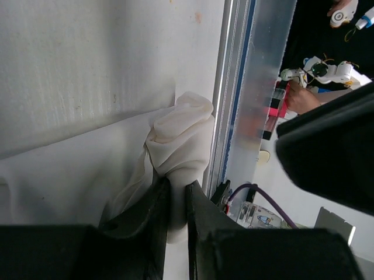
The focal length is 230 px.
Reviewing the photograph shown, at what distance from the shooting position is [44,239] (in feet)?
0.104

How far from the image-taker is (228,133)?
28.0cm

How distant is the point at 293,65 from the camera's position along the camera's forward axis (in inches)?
28.89

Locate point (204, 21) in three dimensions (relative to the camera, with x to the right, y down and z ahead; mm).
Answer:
(9, -78, 146)

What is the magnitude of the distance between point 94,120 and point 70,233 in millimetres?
57

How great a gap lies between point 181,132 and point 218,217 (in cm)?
5.1

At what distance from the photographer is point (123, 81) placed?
0.091m

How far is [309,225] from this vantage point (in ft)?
4.792

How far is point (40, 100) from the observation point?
62mm

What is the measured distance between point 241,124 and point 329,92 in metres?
0.509

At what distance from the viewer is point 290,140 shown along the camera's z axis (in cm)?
5.1

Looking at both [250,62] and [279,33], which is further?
[279,33]

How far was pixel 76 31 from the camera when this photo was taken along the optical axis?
67 mm

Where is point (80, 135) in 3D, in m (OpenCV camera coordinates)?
(-0.038, -0.002, 0.077)

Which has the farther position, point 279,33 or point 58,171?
point 279,33

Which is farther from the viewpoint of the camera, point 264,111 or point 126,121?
point 264,111

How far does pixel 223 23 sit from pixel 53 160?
161 millimetres
